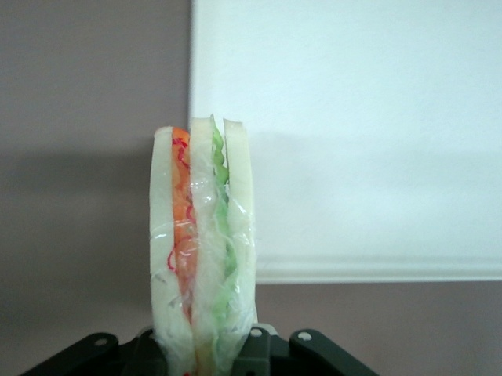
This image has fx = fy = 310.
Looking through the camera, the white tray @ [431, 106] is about 247 mm away.
